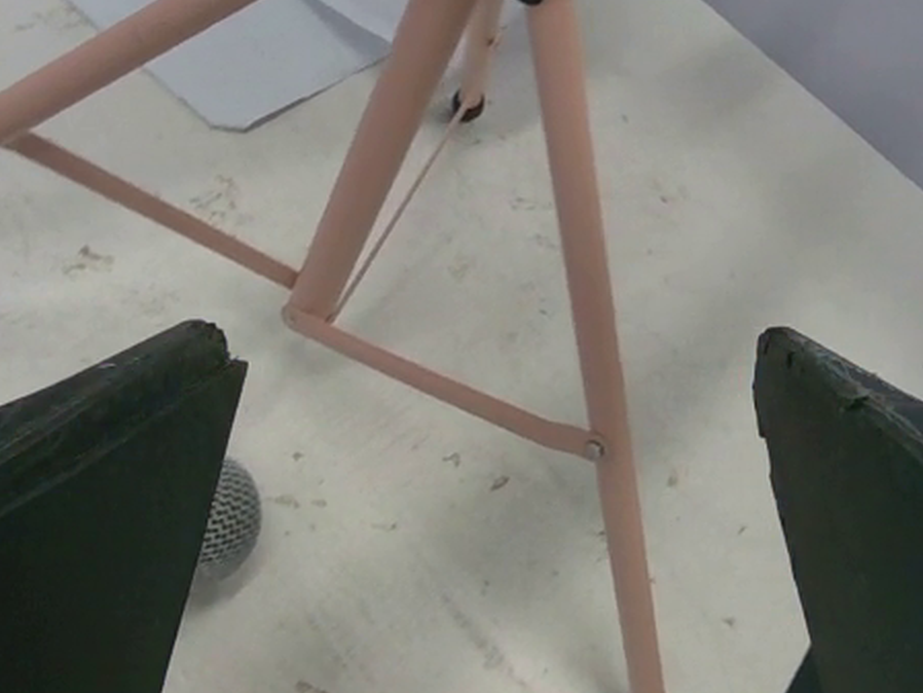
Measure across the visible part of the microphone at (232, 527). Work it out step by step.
Physical size ≈ 3.7 cm
Endpoints: (220, 579), (247, 471)
Size in the image = √((247 - 220)² + (579 - 471)²) = 111 px
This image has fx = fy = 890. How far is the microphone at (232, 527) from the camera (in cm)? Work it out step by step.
Distance = focal length × physical size / size in the image = 890 × 3.7 / 111 = 29.7 cm
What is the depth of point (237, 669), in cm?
31.7
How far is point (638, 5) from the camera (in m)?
0.74
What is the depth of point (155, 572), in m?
0.12
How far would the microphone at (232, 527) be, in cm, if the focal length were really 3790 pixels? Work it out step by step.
Distance = focal length × physical size / size in the image = 3790 × 3.7 / 111 = 126.3 cm
